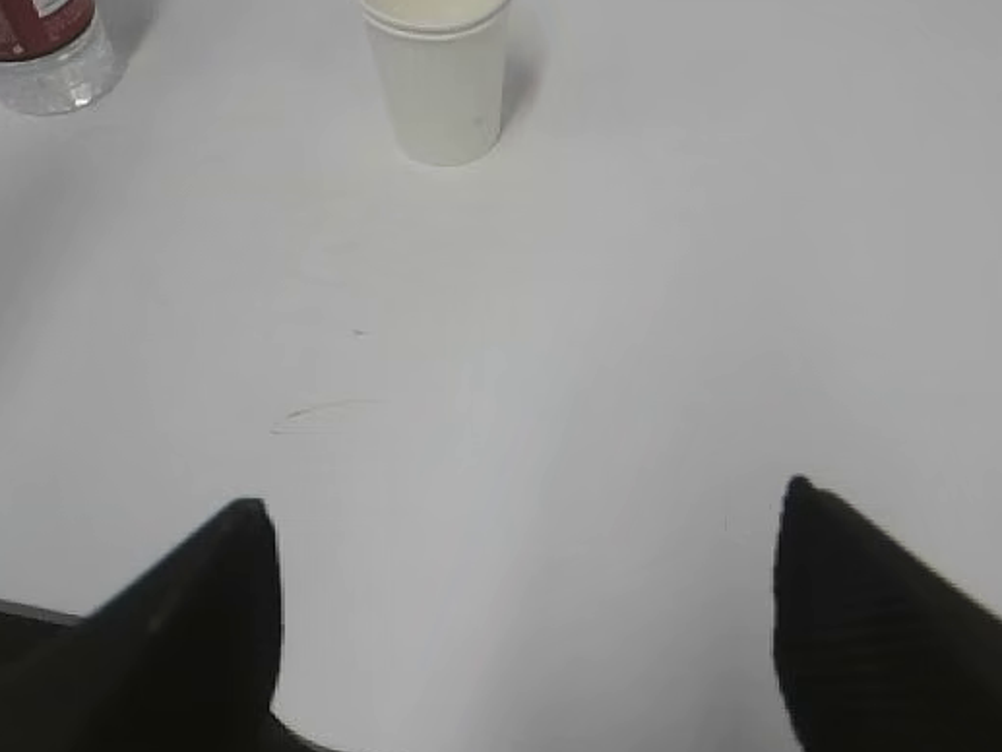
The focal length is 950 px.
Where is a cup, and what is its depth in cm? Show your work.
Position in the image: (433, 43)
Edge pixels: (373, 46), (506, 46)
Span in pixels = 506 - 373 = 133 px
True span ≈ 5.9 cm
Distance from the camera = focal length × true span / span in pixels = 950 × 5.9 / 133 = 42.1 cm
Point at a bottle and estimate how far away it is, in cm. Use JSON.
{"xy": [20, 14], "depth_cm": 44.1}
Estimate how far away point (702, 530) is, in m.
0.370
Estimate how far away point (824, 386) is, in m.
0.407
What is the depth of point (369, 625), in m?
0.347
